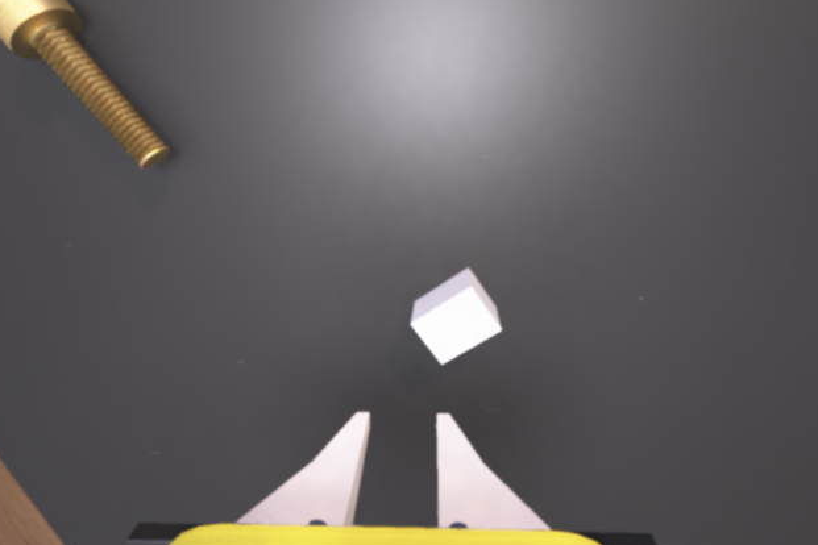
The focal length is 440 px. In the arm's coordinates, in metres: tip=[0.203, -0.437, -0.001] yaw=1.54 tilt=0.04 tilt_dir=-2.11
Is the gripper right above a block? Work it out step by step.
Block: pixel (455, 316)
Going straight down, the gripper lands at: (418, 320)
Gap right in the image ~ 0.019 m
Gap up in the image ~ 0.017 m
Image right, in the arm's axes = (cos(yaw), sin(yaw)) = (cos(1.54), sin(1.54)) = (0.031, 1.000)
Image up, in the arm's axes = (-sin(yaw), cos(yaw)) = (-1.000, 0.031)
Move = gap right * image right + gap up * image up = 0.019 * (0.031, 1.000) + 0.017 * (-1.000, 0.031) = (-0.016, 0.020) m
New position = tip + move = (0.203, -0.437) + (-0.016, 0.020) = (0.187, -0.417) m
Length of the move = sqrt((-0.016)**2 + 0.020**2) = 0.026 m
Lined up (within 0.02 m)? 0.026 >= 0.02, so no
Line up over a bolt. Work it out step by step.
Bolt: pixel (50, 36)
Going straight down, the gripper lands at: (418, 320)
Gap right in the image ~ -0.150 m
Gap up in the image ~ 0.135 m
Image right, in the arm's axes = (cos(yaw), sin(yaw)) = (cos(1.54), sin(1.54)) = (0.031, 1.000)
Image up, in the arm's axes = (-sin(yaw), cos(yaw)) = (-1.000, 0.031)
Move = gap right * image right + gap up * image up = -0.150 * (0.031, 1.000) + 0.135 * (-1.000, 0.031) = (-0.140, -0.146) m
New position = tip + move = (0.203, -0.437) + (-0.140, -0.146) = (0.063, -0.583) m
Length of the move = sqrt((-0.140)**2 + (-0.146)**2) = 0.202 m
Lined up before moving (within 0.02 m)? 0.202 >= 0.02, so no
